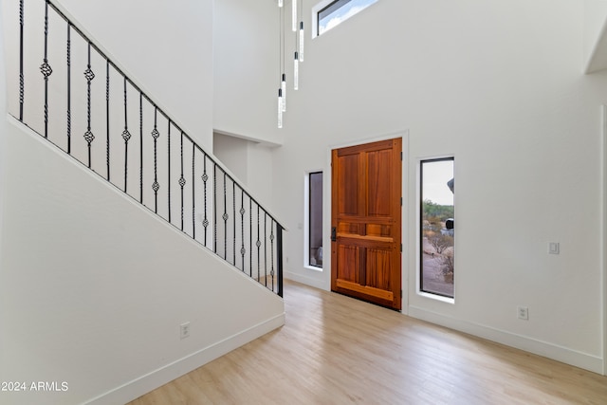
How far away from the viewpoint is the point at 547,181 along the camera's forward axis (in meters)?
2.60

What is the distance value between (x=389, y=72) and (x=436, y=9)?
0.88m

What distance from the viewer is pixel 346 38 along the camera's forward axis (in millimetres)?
4273

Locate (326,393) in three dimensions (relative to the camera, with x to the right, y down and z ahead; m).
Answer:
(0.19, 1.54, 2.05)

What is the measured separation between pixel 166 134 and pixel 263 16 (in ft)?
10.9

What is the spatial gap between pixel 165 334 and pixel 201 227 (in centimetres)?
189

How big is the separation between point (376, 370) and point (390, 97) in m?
3.45

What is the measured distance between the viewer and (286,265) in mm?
5309

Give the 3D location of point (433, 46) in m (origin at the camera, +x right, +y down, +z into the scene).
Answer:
(1.72, -2.05, 3.35)

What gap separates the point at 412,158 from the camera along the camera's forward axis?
11.5 ft

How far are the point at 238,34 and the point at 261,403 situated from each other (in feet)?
17.7

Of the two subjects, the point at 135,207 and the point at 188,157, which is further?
the point at 188,157

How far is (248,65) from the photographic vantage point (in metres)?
4.82

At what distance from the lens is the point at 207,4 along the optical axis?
153 inches

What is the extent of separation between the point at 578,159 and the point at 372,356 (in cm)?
276

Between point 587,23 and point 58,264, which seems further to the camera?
point 587,23

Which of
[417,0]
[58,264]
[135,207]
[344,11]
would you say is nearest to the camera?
[58,264]

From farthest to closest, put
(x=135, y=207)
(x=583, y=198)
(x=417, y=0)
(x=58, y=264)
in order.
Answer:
(x=417, y=0) > (x=583, y=198) > (x=135, y=207) > (x=58, y=264)

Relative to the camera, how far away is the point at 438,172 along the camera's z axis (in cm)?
343

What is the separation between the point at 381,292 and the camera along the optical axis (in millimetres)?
3816

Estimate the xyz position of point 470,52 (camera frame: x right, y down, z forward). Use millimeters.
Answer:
(2011, -1800, 3062)

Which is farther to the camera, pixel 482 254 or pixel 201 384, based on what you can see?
pixel 482 254

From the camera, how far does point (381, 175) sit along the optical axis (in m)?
3.85
